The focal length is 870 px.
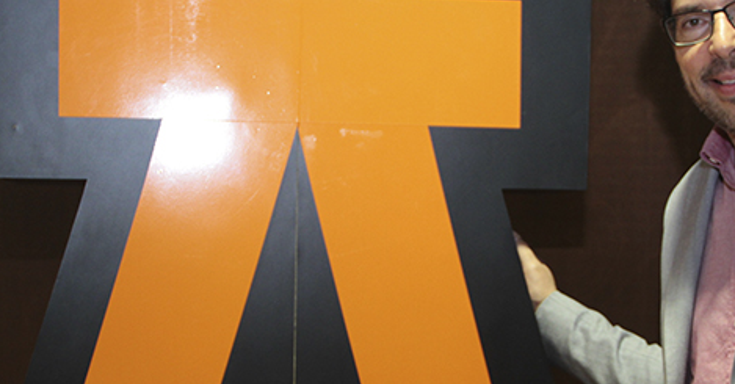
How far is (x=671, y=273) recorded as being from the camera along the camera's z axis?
1345 millimetres

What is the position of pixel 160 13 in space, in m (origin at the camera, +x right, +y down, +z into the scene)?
(-0.36, -0.31, 1.60)

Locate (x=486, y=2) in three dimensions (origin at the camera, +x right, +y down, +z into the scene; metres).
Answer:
(0.21, -0.34, 1.56)

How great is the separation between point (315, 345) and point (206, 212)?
30 centimetres

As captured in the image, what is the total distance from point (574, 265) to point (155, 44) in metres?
1.32

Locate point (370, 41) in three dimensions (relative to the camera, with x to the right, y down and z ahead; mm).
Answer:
(9, -263, 1562)

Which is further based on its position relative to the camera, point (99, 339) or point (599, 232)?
point (599, 232)

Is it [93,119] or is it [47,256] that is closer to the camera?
[93,119]

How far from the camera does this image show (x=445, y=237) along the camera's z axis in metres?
1.53

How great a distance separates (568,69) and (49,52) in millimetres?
907

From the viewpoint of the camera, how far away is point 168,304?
155cm

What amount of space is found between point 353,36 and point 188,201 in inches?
16.0

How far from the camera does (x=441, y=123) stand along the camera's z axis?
60.8 inches

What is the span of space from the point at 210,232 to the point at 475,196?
0.47 metres

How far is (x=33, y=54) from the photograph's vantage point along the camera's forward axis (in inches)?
63.5

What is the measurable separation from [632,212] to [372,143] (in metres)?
1.08

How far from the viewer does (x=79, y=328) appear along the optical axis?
1556 mm

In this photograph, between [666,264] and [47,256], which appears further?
[47,256]

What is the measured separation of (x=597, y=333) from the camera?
154 centimetres

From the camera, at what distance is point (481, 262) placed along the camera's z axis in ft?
5.00

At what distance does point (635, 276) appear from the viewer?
2.34 metres
